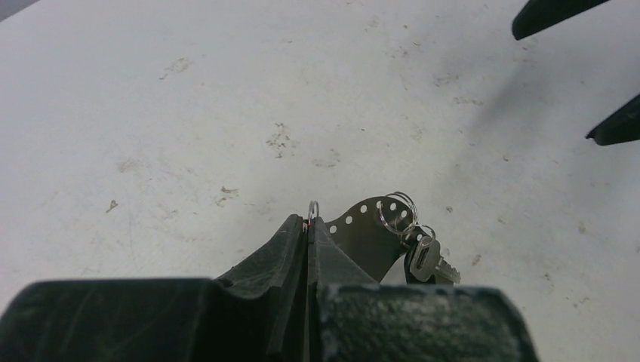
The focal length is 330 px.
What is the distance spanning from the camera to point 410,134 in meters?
0.30

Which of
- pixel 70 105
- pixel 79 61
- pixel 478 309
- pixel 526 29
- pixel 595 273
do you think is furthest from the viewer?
pixel 79 61

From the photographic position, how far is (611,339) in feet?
0.76

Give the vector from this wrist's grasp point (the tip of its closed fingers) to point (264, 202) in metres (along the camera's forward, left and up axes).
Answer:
(0.125, 0.040, 0.002)

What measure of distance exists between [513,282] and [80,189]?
0.36 metres

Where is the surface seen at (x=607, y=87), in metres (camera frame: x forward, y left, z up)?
(0.331, -0.296, 0.100)

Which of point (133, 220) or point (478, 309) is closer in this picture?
point (478, 309)

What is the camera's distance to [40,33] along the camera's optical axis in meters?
0.36

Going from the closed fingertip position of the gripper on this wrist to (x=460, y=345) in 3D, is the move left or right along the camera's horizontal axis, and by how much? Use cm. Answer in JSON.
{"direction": "right", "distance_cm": 1.8}

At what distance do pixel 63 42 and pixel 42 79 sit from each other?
0.174ft

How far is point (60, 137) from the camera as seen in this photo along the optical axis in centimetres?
30.0

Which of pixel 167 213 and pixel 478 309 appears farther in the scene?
pixel 167 213

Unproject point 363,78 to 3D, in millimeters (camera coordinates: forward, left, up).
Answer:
(334, -46, 109)

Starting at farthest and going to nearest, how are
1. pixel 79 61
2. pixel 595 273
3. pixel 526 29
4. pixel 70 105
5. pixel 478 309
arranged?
pixel 79 61 → pixel 70 105 → pixel 595 273 → pixel 526 29 → pixel 478 309

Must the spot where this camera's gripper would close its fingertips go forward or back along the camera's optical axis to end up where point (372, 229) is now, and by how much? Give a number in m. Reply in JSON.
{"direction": "forward", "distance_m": 0.025}

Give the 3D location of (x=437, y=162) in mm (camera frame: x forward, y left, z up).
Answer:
(292, -107, 20)

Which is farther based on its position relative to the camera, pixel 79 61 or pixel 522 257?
pixel 79 61

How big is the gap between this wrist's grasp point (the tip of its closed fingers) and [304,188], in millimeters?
132

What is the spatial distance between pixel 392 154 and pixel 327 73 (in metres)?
0.11

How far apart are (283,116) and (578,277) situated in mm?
279

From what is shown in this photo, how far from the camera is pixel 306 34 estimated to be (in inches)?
14.22

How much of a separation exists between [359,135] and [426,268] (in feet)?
0.51

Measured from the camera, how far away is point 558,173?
288 mm

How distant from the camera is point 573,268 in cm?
25.2

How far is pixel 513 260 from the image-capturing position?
0.26 metres

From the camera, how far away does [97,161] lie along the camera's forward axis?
0.29 metres

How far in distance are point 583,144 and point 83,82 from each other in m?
0.49
